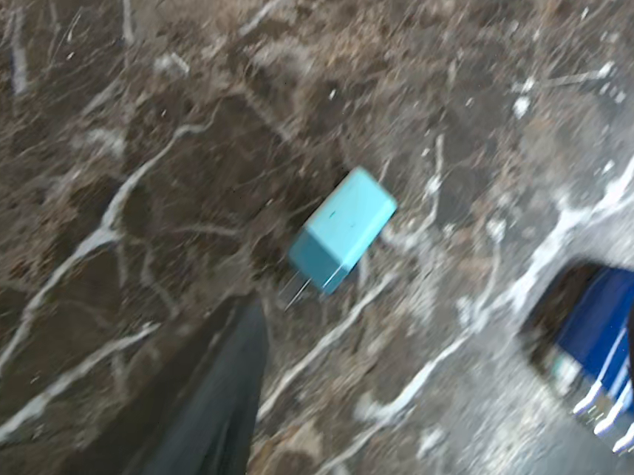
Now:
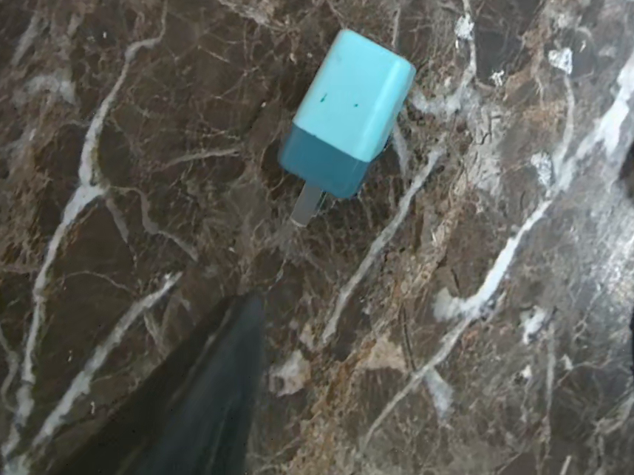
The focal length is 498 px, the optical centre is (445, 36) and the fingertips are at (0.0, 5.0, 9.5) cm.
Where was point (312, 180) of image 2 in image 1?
[306, 273]
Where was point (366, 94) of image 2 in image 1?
[362, 218]
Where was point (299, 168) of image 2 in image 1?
[301, 261]
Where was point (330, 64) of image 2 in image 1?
[343, 189]
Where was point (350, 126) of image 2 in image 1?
[345, 239]
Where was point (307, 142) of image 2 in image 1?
[310, 243]
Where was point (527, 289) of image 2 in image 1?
[431, 409]
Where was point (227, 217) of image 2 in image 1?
[212, 286]
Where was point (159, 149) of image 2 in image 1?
[176, 215]
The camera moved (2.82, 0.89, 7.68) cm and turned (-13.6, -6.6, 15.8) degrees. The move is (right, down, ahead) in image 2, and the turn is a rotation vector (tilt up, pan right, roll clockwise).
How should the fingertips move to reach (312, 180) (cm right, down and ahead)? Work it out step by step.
In image 1: (306, 273)
Lens distortion: small
Corrected for the turn = (306, 273) rotated by (13.6, 6.6, -15.8) degrees = (422, 157)
Shift in x = 422 - 312 = 110 px
Pixels from centre = 422 - 445 = -23 px
Depth = (focal length * move right - pixels from centre * move ahead) / shift = (498 * 2.82 - (-23) * 7.68) / 110 = (1404.36 - (-176.64)) / 110 = 1581 / 110 = 14.4 cm
Right of the camera: about -3.8 cm
Down from the camera: about 3.9 cm
Offset = (right, down, depth) - fingertips = (-3.8, 3.9, 14.4) - (0.0, 5.0, 9.5) = (-3.8, -1.1, 4.9) cm
If I closed now, would that point be between the fingertips? no
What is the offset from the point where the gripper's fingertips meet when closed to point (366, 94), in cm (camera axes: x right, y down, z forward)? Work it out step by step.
In image 1: (362, 218)
Lens distortion: small
Corrected for the turn = (362, 218) rotated by (13.6, 6.6, -15.8) degrees = (456, 100)
Shift in x = 456 - 366 = 90 px
Pixels from centre = 456 - 445 = 11 px
Depth = (focal length * move right - pixels from centre * move ahead) / shift = (498 * 2.82 - 11 * 7.68) / 90 = (1404.36 - 84.48) / 90 = 1319.88 / 90 = 14.7 cm
Right of the camera = (x - centre x) * depth / focal length = (366 - 445) * 14.7 / 498 = -2.3 cm
Down from the camera = (y - centre y) * depth / focal length = (94 - 36) * 14.7 / 498 = 1.7 cm
Offset = (right, down, depth) - fingertips = (-2.3, 1.7, 14.7) - (0.0, 5.0, 9.5) = (-2.3, -3.3, 5.2) cm
If I closed now, would that point be between the fingertips? no
